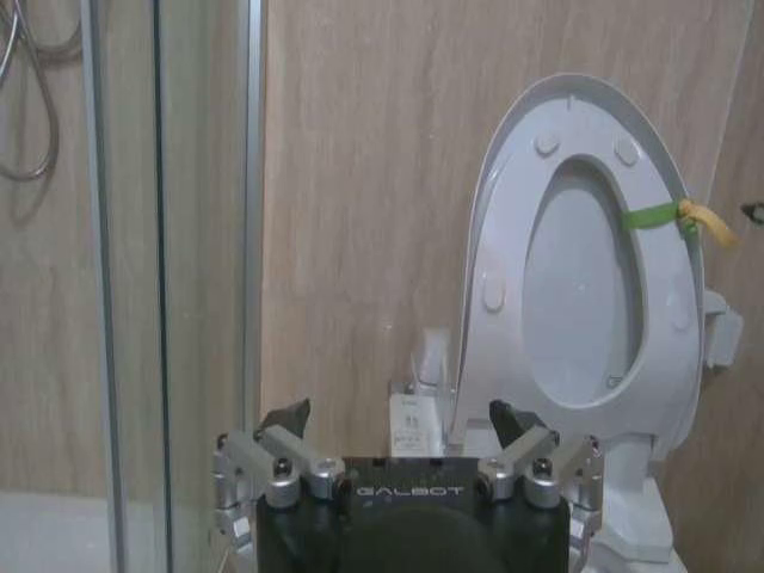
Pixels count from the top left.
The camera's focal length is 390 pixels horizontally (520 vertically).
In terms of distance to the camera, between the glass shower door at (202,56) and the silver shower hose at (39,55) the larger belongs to the silver shower hose.
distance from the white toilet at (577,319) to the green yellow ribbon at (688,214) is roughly 7.8in
